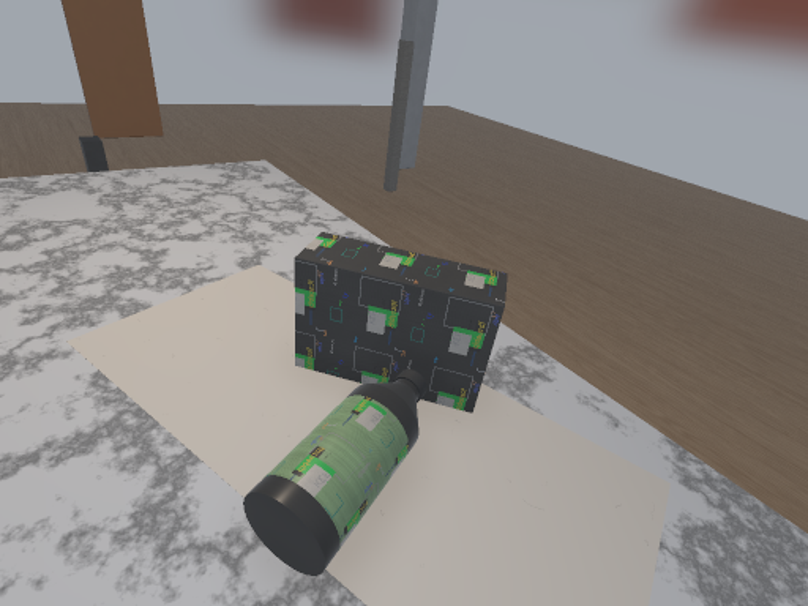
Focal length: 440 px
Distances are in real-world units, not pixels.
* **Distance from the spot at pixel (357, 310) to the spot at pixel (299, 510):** 0.187 metres
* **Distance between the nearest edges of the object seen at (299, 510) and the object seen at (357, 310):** 0.012 metres
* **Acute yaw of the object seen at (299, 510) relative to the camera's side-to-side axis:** 60°
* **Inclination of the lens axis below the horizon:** 32°
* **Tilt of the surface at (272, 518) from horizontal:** 90°
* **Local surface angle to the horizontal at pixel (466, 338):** 90°
